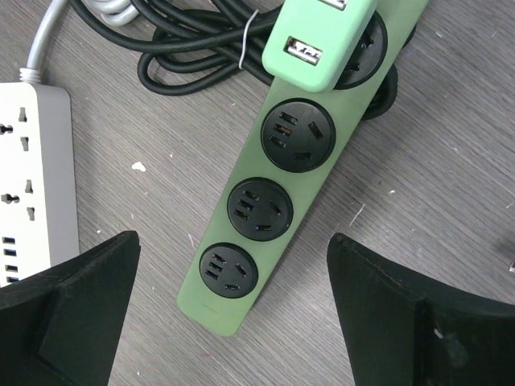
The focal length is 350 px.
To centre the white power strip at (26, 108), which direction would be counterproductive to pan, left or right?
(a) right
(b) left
(a) right
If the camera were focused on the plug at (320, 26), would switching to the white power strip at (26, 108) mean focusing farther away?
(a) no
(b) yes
(b) yes
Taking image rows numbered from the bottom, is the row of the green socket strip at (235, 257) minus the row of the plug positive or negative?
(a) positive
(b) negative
(b) negative
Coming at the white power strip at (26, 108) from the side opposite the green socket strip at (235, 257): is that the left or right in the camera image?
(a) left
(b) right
(a) left
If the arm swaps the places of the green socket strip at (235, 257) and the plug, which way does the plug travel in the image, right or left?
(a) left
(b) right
(a) left
